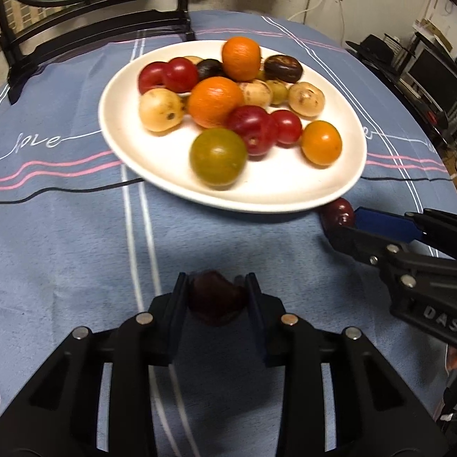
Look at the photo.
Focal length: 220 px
How wide is the dark purple plum @ (216, 299), for grasping purposes in m?
Approx. 0.032 metres
How do the white plate @ (286, 190) and the dark purple plum @ (216, 299) compare, which is closer to the camera?
The dark purple plum
How far are the blue tablecloth @ (40, 246) and the dark purple plum @ (216, 299) from each other in m?
Approx. 0.137 metres
